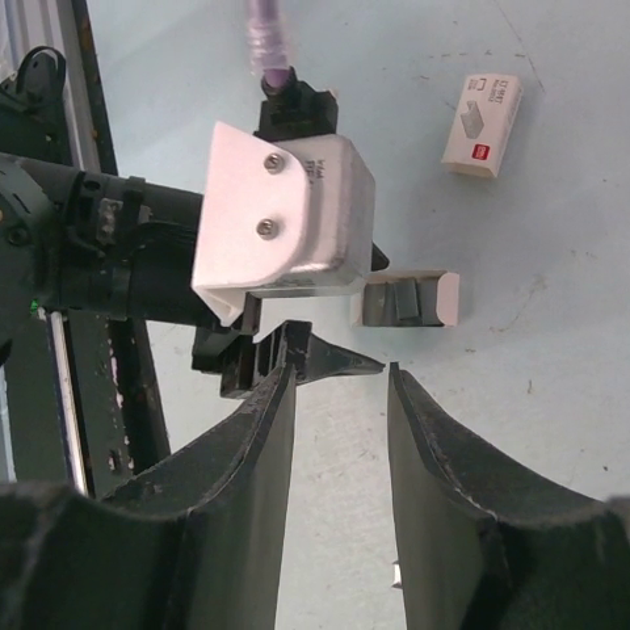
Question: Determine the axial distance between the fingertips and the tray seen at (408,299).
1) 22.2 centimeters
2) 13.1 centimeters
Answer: 2

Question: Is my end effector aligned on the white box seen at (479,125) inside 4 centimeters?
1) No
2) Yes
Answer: 1

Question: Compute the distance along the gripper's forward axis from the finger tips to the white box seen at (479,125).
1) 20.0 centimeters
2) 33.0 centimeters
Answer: 1

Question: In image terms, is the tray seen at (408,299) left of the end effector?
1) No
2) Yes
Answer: 1

